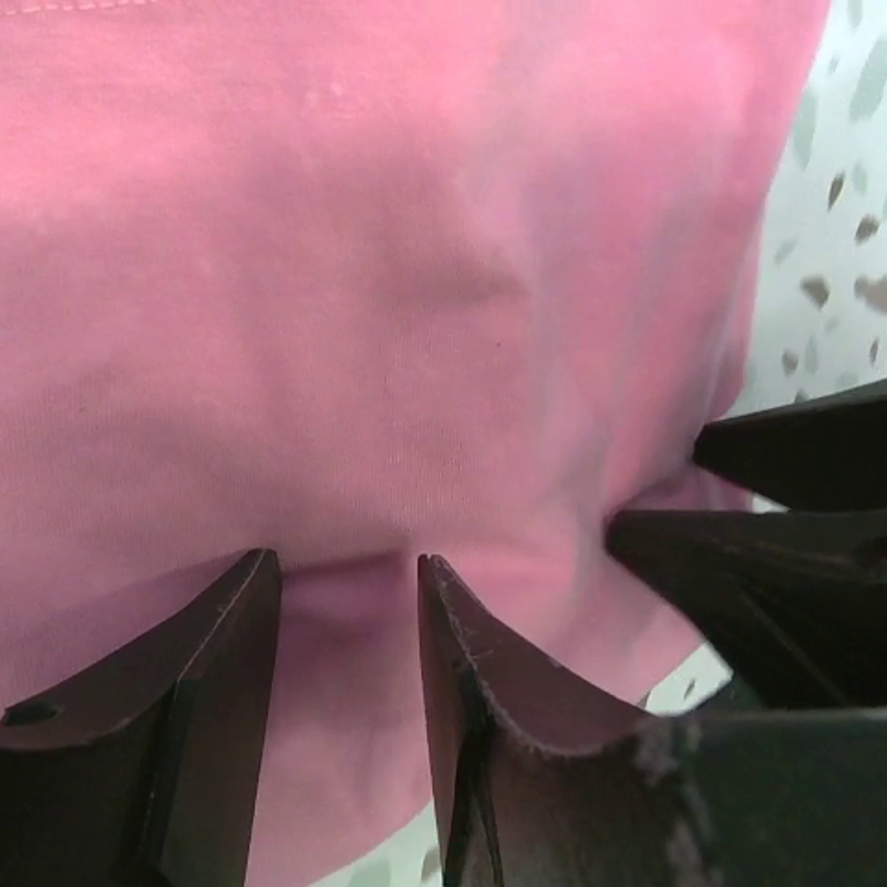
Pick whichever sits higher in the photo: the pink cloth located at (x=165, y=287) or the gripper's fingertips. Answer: the pink cloth located at (x=165, y=287)
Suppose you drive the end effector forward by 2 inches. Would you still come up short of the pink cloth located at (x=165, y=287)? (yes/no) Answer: no
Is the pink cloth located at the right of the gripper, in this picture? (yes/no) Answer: no
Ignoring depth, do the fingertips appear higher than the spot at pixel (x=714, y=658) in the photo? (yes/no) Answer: yes
